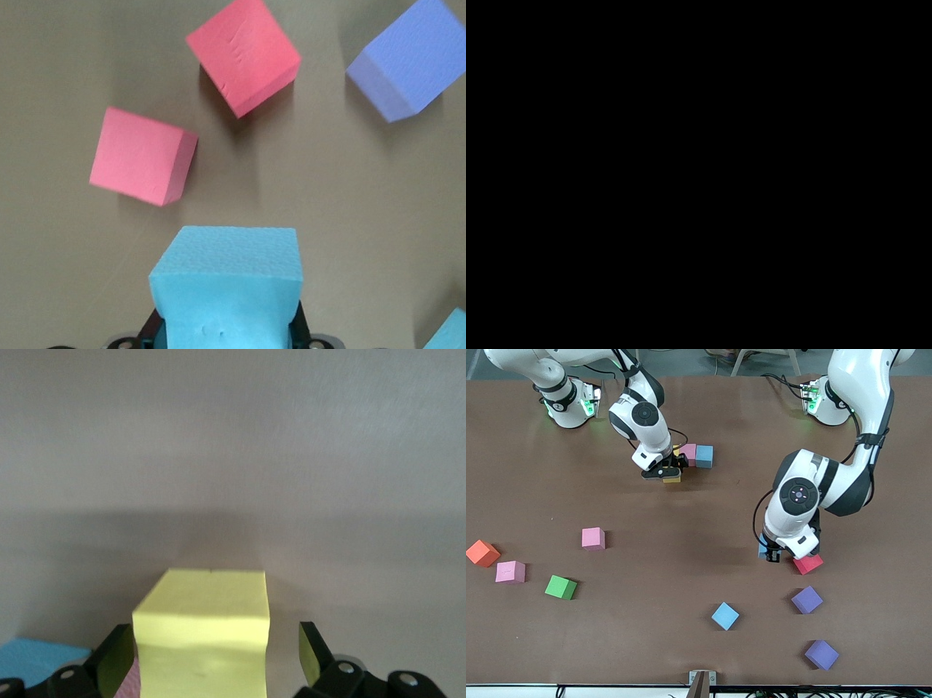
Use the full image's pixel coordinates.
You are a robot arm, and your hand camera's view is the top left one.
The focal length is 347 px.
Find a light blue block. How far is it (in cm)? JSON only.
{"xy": [228, 315], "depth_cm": 13.8}
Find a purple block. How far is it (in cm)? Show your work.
Pixel: (415, 66)
Opposite edges: (387, 29), (442, 92)
Span in the image = √((442 - 387)² + (92 - 29)²) = 84 px
Actual span ≈ 5.9 cm
Depth = focal length × actual span / span in the image = 347 × 5.9 / 84 = 24.4 cm
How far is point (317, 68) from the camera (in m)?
0.30
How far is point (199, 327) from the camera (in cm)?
13.9
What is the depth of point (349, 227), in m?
0.32
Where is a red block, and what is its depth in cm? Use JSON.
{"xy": [244, 63], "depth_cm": 24.5}
